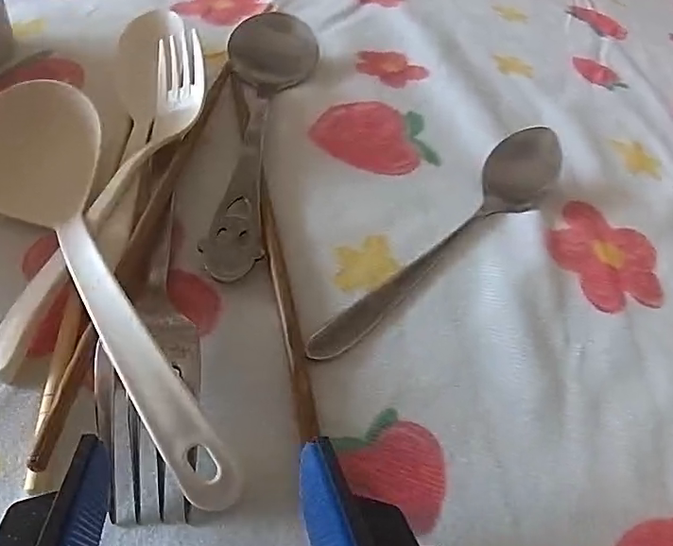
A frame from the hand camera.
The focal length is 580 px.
**If you stretched a string from pixel (498, 380) straight to pixel (116, 93), how long would it be?**
19.7 centimeters.

**Depth comparison between pixel (534, 261) and pixel (120, 501): which is farther?**
Pixel (534, 261).

**What depth does the camera see pixel (116, 93) at?**
23.9 centimeters.

**Find the depth of pixel (323, 239).**
19.5 centimeters.

**Where along the depth axis is pixel (440, 58), counting from the camera?**
29.0 centimeters.

**distance from camera to pixel (498, 380)?**
16.8 centimeters.

**What depth does the camera see pixel (282, 528) at?**
13.2 centimeters.

**Find the distance between pixel (120, 501) and pixel (440, 58).**
25.8 centimeters.

